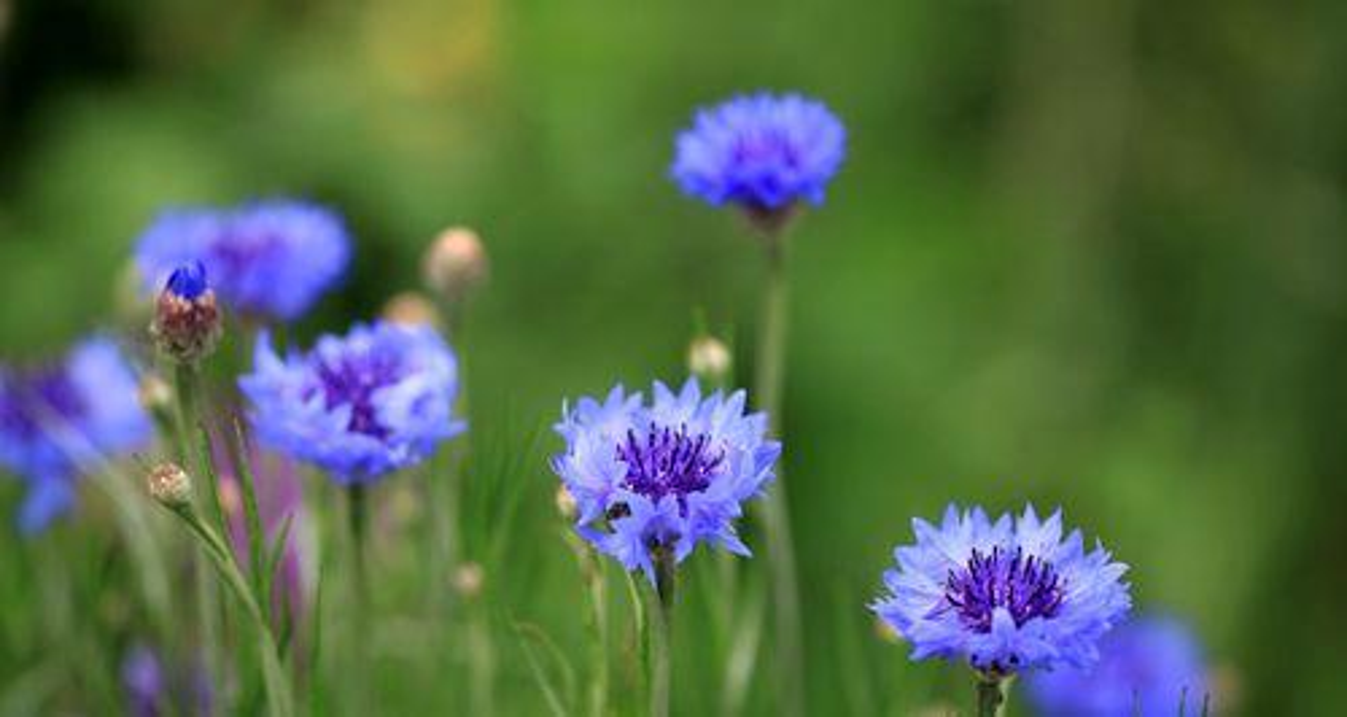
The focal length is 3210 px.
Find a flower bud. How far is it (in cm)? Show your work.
Position in the image: (187, 316)
Edges: (184, 362), (192, 262)
Size in the image = sqrt((192 - 184)**2 + (362 - 262)**2) = 100 px
Real size ~ 1.8 cm
Depth = focal length * real size / size in the image = 3210 * 1.8 / 100 = 57.8 cm
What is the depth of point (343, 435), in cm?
57.1
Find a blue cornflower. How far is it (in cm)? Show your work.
Position in the image: (1003, 594)
Edges: (884, 583), (1130, 602)
Size in the image = sqrt((1130 - 884)**2 + (602 - 583)**2) = 247 px
Real size ~ 3.9 cm
Depth = focal length * real size / size in the image = 3210 * 3.9 / 247 = 50.7 cm
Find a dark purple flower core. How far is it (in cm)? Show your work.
Position in the image: (1003, 588)
Edges: (946, 591), (1062, 586)
Size in the image = sqrt((1062 - 946)**2 + (591 - 586)**2) = 116 px
Real size ~ 1.9 cm
Depth = focal length * real size / size in the image = 3210 * 1.9 / 116 = 52.6 cm
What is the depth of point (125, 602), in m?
0.687
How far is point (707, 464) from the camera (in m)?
0.519
